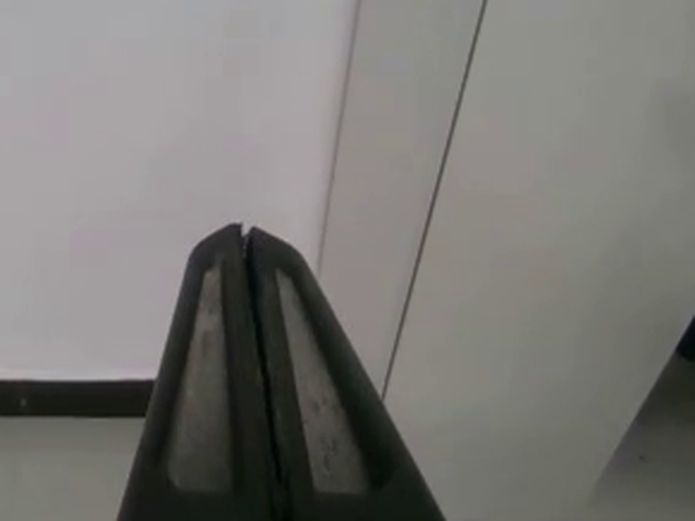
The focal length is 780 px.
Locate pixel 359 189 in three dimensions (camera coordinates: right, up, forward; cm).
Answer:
(0.7, 6.3, 72.2)

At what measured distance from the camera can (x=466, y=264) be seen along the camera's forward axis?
0.587m

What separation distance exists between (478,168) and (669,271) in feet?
0.641

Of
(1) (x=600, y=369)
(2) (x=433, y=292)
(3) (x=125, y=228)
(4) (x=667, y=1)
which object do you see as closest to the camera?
(4) (x=667, y=1)

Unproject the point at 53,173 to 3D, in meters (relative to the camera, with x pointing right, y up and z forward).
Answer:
(-0.304, 0.092, 0.778)

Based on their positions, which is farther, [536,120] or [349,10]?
[349,10]

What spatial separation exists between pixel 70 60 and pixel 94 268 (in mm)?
250

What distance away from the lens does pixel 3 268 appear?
2.744 ft

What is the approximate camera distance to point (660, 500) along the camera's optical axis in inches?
35.67

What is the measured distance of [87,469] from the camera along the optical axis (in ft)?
3.071

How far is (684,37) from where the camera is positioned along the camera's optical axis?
511 millimetres

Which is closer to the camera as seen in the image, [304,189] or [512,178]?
[512,178]

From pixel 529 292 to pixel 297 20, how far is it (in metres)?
0.322

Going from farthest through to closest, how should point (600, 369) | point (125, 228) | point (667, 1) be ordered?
point (125, 228)
point (600, 369)
point (667, 1)

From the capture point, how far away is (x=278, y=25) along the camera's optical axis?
733 mm

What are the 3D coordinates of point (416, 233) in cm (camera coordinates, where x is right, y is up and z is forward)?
(4.5, 1.9, 57.4)

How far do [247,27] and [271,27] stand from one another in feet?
0.072

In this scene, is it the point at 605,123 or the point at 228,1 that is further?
the point at 228,1

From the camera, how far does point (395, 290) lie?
0.624 m

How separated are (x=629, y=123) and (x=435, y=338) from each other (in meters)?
0.202

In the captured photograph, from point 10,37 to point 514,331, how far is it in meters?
0.509

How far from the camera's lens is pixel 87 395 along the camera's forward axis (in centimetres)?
97.1

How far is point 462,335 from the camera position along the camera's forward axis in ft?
2.087
